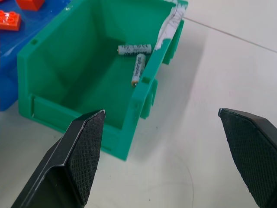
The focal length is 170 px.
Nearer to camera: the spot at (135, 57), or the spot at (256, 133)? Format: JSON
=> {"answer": "spot at (256, 133)"}
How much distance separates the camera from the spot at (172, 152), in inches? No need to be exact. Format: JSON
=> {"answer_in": 8}
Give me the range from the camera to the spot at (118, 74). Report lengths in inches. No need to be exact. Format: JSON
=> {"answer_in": 10}
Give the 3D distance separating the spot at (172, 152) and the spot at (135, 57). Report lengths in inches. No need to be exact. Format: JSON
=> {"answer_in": 6}
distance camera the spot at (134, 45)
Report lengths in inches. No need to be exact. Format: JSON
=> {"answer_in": 10}
